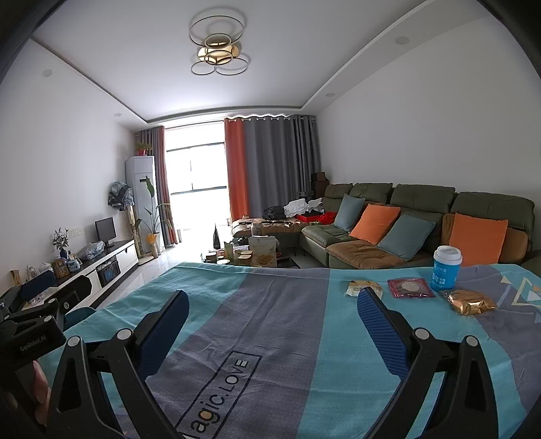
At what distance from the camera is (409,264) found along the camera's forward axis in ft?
3.570

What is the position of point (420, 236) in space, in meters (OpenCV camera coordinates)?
(1.008, 0.015, 1.165)

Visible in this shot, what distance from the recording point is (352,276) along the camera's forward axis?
14.73 inches

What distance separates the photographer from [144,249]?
2.871m

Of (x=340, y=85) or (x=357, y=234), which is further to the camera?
(x=340, y=85)

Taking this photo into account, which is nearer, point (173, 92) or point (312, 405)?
point (312, 405)

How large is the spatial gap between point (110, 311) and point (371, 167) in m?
2.594

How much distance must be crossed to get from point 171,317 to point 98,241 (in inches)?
105.09

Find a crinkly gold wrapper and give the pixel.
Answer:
(471, 301)

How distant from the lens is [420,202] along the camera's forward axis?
1331 mm

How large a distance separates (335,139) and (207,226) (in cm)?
279.8

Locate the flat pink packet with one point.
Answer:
[411,288]

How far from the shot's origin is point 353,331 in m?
0.233

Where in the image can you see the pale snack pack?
(361, 284)

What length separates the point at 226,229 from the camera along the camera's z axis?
386.2cm

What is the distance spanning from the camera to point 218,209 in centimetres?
382.6

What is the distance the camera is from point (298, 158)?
3.584 m

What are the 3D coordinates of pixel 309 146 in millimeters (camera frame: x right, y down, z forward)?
(673, -1611, 3563)

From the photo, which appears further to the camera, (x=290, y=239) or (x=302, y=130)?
(x=302, y=130)

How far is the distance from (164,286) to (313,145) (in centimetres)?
378.8

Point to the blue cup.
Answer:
(447, 268)
